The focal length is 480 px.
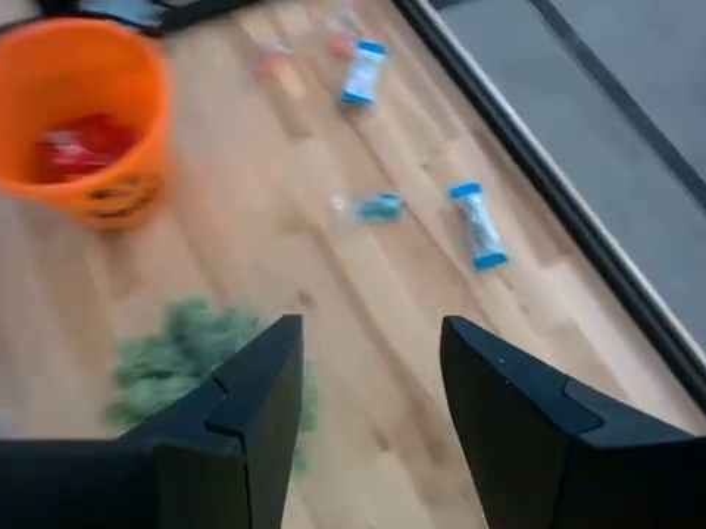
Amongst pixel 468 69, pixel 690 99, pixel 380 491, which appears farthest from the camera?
pixel 690 99

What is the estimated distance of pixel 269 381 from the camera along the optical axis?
0.074m

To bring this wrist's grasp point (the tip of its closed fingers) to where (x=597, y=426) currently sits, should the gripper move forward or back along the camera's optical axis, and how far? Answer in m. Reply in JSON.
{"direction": "back", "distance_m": 0.048}

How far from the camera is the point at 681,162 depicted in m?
1.606

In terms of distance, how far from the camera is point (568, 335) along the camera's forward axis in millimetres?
469

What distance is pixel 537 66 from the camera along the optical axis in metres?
1.701

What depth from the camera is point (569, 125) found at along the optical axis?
161.7 centimetres

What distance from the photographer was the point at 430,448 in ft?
1.382

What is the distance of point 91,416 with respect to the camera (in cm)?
40.5

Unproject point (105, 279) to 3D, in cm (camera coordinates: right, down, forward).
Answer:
(-23.7, 1.5, 44.9)

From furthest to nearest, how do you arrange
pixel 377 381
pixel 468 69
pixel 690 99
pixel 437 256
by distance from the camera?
pixel 690 99
pixel 468 69
pixel 437 256
pixel 377 381

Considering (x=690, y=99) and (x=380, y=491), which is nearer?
(x=380, y=491)

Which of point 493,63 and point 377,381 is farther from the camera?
point 493,63

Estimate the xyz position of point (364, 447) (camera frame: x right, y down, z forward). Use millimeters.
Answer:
(9, 159, 417)

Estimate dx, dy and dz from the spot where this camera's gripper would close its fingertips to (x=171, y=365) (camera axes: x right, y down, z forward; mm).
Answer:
(-125, 47, 198)

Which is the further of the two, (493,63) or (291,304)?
(493,63)

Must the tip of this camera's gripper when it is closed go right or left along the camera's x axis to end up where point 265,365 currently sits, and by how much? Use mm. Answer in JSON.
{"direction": "left", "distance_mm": 22}

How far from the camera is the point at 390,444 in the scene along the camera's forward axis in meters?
0.420

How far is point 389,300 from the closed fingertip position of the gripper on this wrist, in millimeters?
358

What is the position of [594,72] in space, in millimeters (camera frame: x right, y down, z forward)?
(860, -684, 1715)

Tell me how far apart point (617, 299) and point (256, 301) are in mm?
358

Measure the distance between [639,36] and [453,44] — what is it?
1664 mm

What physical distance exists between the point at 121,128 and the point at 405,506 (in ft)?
1.410

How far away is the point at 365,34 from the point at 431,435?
18.26 inches

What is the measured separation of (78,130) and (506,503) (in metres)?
0.487

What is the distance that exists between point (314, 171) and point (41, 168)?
258 millimetres

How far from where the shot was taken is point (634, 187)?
1.553 metres
